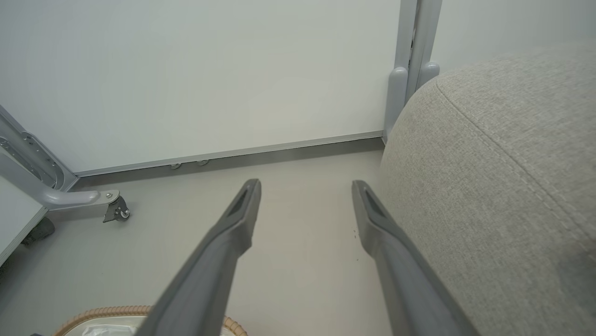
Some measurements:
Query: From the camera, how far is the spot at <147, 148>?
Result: The camera is 62.3 cm from the spot at <147, 148>.
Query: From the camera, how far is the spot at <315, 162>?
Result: The camera is 65.8 cm from the spot at <315, 162>.
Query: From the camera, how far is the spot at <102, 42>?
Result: The camera is 44.2 cm from the spot at <102, 42>.
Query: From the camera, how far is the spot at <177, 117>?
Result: The camera is 56.1 cm from the spot at <177, 117>.
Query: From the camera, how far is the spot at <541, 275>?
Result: The camera is 11.4 cm from the spot at <541, 275>.
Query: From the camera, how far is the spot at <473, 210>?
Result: The camera is 15.8 cm from the spot at <473, 210>.
